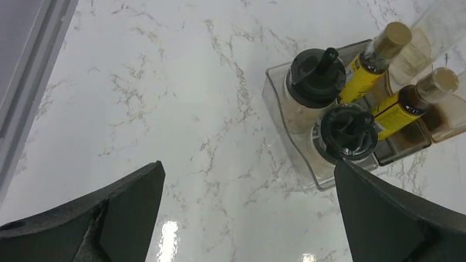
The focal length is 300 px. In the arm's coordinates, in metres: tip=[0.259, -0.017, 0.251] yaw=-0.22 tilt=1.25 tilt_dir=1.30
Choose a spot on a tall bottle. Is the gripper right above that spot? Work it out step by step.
Tall bottle: at (464, 5)
Spot straight below the gripper: (225, 216)
Gap right in the image ~ 0.226 m
Gap up in the image ~ 0.188 m
Image right, in the arm's axes = (cos(yaw), sin(yaw)) = (cos(-0.22), sin(-0.22)) = (0.976, -0.218)
Image up, in the arm's axes = (-sin(yaw), cos(yaw)) = (0.218, 0.976)
Move = gap right * image right + gap up * image up = 0.226 * (0.976, -0.218) + 0.188 * (0.218, 0.976) = (0.262, 0.134) m
Target = tip + move = (0.259, -0.017) + (0.262, 0.134) = (0.521, 0.117) m
Distance to move = sqrt(0.262**2 + 0.134**2) = 0.294 m
Lined up (within 0.02 m)? 0.294 >= 0.02, so no
